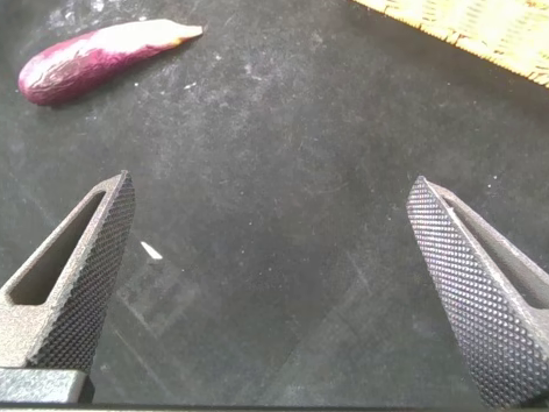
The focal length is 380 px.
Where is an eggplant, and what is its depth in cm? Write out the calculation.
Position in the image: (100, 57)
Opposite edges: (21, 92), (167, 20)
Span in the image = √((167 − 21)² + (92 − 20)²) = 163 px
True span ≈ 14.7 cm
Depth = focal length × true span ÷ span in the image = 380 × 14.7 ÷ 163 = 34.3 cm
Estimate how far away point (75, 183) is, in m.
0.34
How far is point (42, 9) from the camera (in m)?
0.41
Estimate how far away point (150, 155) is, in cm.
32.6
